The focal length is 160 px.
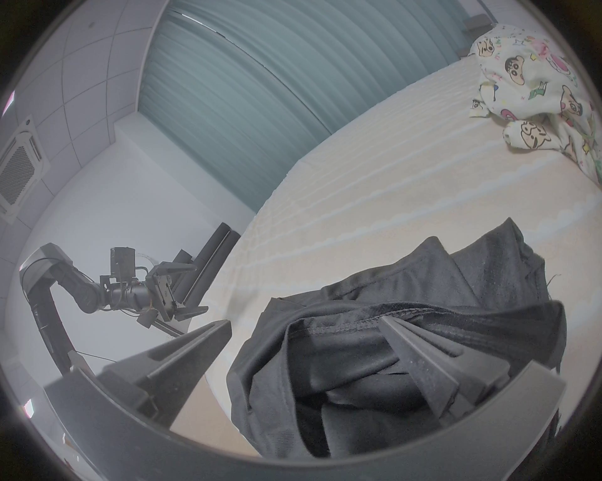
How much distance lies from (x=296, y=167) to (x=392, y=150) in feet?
2.904

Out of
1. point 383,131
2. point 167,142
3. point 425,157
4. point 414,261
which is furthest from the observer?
point 167,142

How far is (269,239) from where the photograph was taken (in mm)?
478

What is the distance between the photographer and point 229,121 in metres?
1.420

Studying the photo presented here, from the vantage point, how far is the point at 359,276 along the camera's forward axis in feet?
0.499

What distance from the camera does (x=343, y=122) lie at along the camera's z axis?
1170 mm

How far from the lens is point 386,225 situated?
0.628 feet

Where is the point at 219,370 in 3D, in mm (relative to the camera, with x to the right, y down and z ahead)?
(-152, 243, 234)

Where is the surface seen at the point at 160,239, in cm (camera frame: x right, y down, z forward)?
(-178.1, -2.7, 167.6)

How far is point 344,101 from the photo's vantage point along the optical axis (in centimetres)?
103.1

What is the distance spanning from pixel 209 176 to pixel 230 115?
101.2 cm

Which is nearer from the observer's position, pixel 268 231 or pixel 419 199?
pixel 419 199

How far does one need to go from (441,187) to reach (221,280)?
2.201 ft

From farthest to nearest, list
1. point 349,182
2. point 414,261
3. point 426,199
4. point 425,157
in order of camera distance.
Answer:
point 349,182
point 425,157
point 426,199
point 414,261

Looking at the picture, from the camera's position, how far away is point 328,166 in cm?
54.5

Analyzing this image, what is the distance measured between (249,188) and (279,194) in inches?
58.48

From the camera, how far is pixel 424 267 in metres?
0.113

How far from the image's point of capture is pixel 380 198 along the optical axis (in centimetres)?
23.2

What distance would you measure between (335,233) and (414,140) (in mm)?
257

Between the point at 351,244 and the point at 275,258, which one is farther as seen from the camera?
the point at 275,258

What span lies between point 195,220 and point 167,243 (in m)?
0.483

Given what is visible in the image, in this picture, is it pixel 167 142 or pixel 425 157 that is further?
pixel 167 142

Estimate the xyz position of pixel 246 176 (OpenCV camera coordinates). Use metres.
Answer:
(-0.712, -0.843, 1.988)
